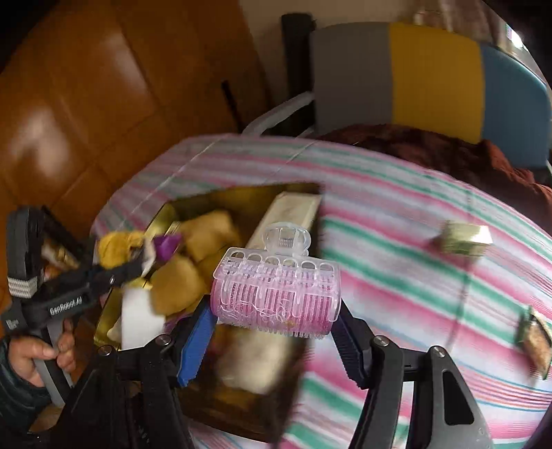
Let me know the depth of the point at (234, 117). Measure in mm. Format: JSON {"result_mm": 1100}
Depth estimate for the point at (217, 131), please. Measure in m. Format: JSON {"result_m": 1.056}
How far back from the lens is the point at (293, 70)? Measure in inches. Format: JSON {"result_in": 32.6}
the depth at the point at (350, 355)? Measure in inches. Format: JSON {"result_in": 3.0}
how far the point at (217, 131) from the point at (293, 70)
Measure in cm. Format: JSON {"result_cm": 54.4}
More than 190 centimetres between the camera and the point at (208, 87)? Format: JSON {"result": false}
